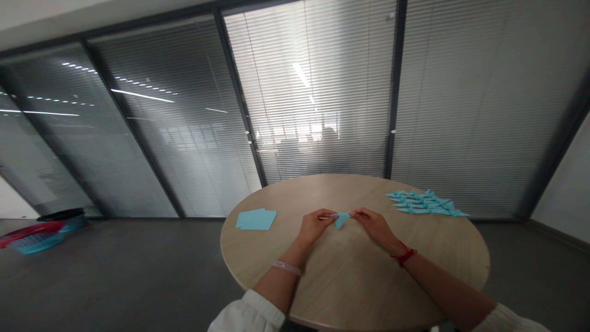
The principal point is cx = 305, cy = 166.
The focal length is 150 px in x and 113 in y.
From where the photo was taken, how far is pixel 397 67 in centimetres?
90.5

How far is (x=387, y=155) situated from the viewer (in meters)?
1.171

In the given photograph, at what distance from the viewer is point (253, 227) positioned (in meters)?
0.501

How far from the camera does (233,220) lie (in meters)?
0.553

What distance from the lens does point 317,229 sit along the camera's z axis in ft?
1.191

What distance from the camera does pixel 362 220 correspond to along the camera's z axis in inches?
14.59

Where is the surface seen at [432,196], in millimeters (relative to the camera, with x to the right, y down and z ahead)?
(513, 159, 596)

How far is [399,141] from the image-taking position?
1116 mm

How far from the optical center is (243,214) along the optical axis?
0.586m

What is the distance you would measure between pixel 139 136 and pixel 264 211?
1798 millimetres

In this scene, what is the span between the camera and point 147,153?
4.929 feet

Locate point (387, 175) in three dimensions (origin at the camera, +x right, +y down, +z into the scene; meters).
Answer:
(0.695, 0.095, 1.257)

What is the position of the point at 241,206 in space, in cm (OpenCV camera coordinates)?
(-28.5, 23.8, 65.5)
